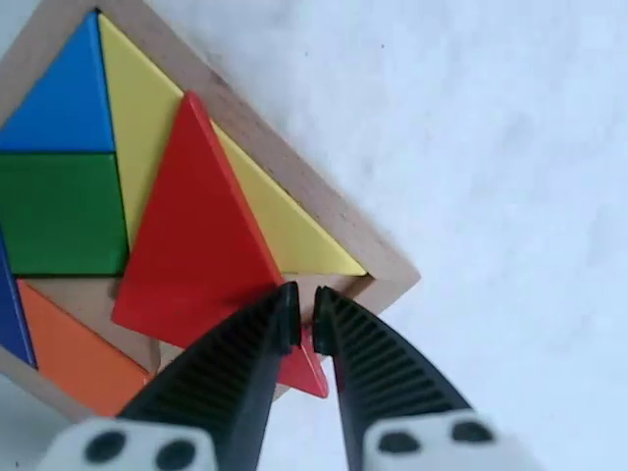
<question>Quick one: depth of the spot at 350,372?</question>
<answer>Approx. 9.3 cm</answer>
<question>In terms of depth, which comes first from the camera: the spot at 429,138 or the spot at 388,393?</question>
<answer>The spot at 388,393</answer>
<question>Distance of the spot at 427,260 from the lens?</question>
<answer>Approx. 13.5 cm</answer>
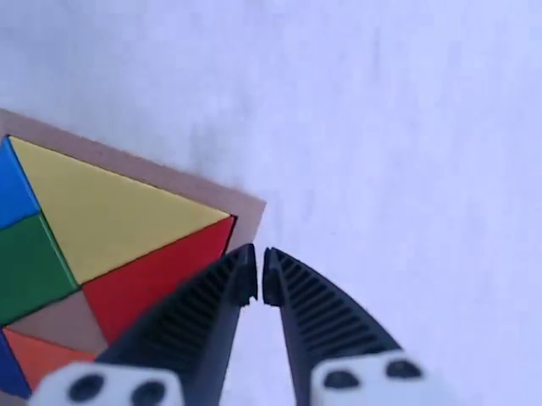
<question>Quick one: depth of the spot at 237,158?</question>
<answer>Approx. 16.8 cm</answer>
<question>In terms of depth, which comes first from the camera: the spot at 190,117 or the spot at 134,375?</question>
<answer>The spot at 134,375</answer>
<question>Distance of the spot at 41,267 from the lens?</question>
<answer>Approx. 15.8 cm</answer>
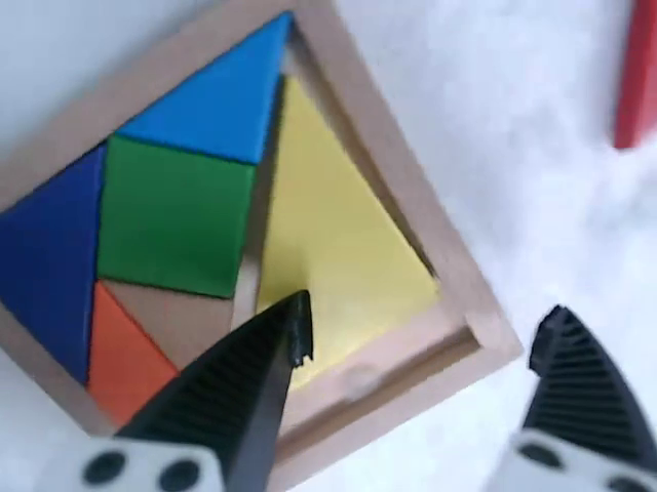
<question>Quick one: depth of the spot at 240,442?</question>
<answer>Approx. 8.0 cm</answer>
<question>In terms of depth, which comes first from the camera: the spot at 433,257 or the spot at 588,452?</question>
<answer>The spot at 588,452</answer>
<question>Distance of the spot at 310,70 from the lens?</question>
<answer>Approx. 11.2 cm</answer>
